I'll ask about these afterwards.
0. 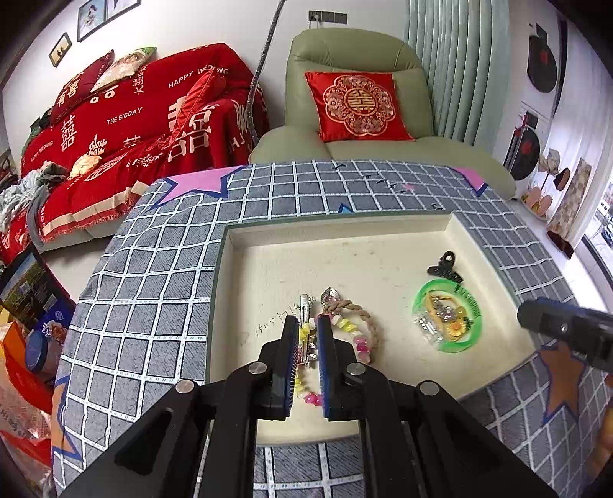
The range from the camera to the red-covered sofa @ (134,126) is 974 mm.
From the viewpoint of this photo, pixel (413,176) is 404 mm away.
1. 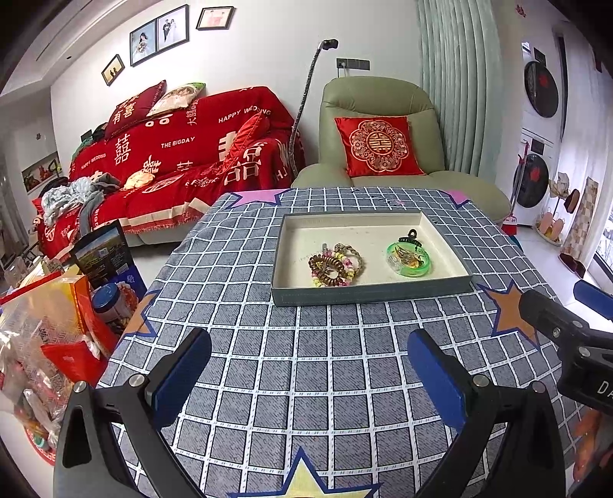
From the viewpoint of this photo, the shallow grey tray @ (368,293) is 295 mm away.
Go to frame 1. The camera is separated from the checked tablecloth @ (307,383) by 224 mm.
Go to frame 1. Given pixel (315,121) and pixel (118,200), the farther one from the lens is pixel (315,121).
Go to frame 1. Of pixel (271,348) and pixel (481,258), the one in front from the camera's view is pixel (271,348).
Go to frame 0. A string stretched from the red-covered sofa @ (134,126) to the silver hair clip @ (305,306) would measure 1582 mm.
